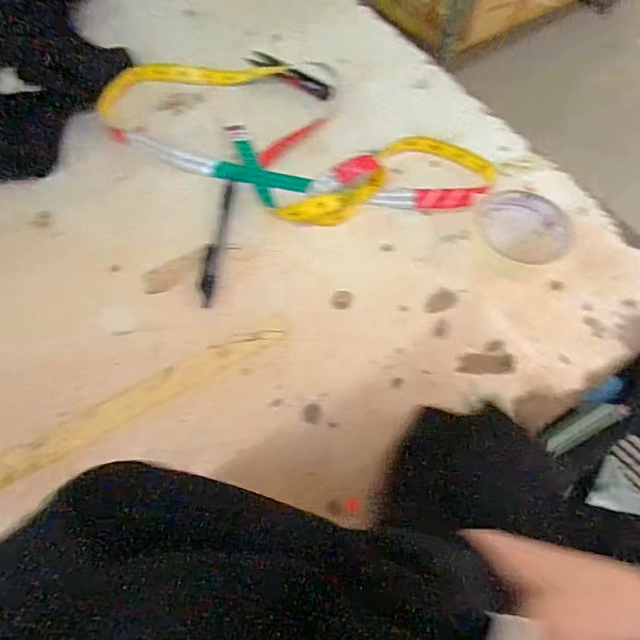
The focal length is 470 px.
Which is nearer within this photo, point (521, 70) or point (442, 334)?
point (442, 334)

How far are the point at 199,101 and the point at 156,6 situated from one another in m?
0.170

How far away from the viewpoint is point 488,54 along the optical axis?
1.575 metres

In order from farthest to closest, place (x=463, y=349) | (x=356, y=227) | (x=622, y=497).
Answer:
(x=622, y=497), (x=356, y=227), (x=463, y=349)

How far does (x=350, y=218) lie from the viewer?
1.432 feet

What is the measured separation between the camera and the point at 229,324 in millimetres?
387

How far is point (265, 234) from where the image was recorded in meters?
0.425

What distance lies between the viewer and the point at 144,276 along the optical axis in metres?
0.410

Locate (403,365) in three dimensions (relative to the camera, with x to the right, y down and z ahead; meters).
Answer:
(0.066, 0.036, 0.377)

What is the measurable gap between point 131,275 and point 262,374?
149 mm

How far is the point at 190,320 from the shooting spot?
1.276ft

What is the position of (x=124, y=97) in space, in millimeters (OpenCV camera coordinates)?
(-202, -229, 490)

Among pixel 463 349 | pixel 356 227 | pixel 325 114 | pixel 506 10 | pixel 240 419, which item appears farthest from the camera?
pixel 506 10

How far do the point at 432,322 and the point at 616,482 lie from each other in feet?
2.445

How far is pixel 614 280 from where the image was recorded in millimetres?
414

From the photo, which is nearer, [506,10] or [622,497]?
[622,497]

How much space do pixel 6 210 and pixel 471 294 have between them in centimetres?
42.2

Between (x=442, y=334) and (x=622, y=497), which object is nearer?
(x=442, y=334)

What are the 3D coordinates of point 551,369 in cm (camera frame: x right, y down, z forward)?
(18.4, 3.9, 37.7)

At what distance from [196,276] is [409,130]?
0.279m

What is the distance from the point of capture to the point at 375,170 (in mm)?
447

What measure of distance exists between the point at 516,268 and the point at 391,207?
4.90 inches

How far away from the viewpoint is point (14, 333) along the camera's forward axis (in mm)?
363
